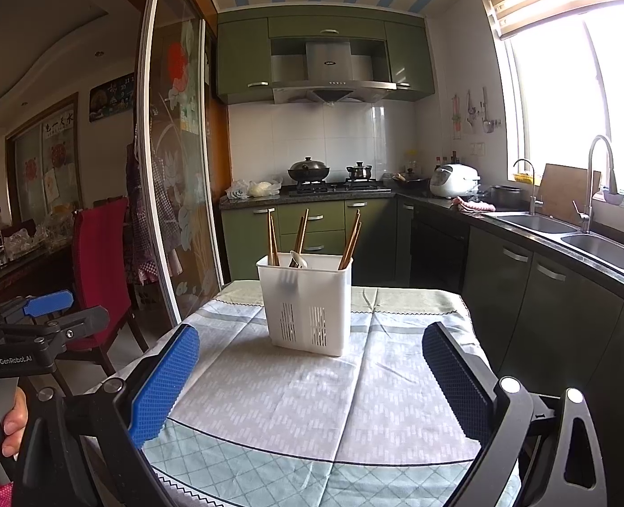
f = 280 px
### Could you figure out which of the spot at <327, 467> and the spot at <267, 100> is farther away? Reply in plain English.
the spot at <267, 100>

### Work out whether the spot at <348, 143> or the spot at <360, 332> is the more distant one. Reply in plain English.
The farther one is the spot at <348, 143>.

### Q: distance between the spot at <348, 143> and the spot at <267, 100>, in m? Reply in plain English.
Estimated: 0.82 m.

### Find the distance between the spot at <437, 282> and the camera. Report lengths in m. Reply in plain English.
Its depth is about 1.44 m.

